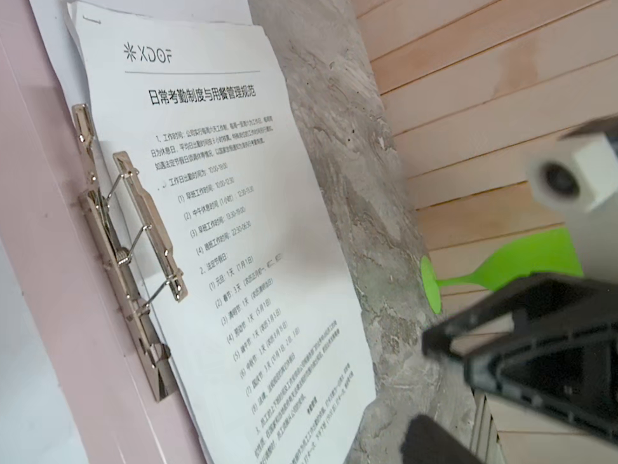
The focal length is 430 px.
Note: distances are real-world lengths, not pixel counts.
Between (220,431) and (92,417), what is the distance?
0.258ft

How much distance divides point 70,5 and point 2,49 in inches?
1.90

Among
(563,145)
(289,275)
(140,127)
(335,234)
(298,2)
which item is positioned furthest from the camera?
(298,2)

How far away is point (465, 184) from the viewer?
0.746 m

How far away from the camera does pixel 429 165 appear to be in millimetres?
759

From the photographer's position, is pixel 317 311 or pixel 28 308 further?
pixel 317 311

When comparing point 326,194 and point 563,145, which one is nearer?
point 563,145

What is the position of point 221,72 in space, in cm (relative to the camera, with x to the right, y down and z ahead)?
(-6.4, -10.8, 29.9)

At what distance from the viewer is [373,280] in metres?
0.481

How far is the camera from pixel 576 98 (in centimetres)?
67.8

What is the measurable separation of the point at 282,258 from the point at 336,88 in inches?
10.69

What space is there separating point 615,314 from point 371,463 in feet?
0.706

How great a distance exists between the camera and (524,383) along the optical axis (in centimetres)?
24.8

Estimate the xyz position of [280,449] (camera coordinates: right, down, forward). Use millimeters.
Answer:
(-20, 120, 269)

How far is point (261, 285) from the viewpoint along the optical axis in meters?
0.289

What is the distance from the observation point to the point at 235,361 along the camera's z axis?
0.244 metres

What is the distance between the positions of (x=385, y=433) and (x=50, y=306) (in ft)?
1.114

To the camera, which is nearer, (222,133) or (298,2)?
(222,133)

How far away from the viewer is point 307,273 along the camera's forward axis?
1.141 feet

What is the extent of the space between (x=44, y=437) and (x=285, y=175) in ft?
0.825

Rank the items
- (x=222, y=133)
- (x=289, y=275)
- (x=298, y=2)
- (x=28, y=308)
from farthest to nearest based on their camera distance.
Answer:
(x=298, y=2)
(x=289, y=275)
(x=222, y=133)
(x=28, y=308)

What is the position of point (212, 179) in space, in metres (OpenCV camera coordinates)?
(-0.061, -0.030, 0.262)

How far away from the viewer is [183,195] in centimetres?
23.4
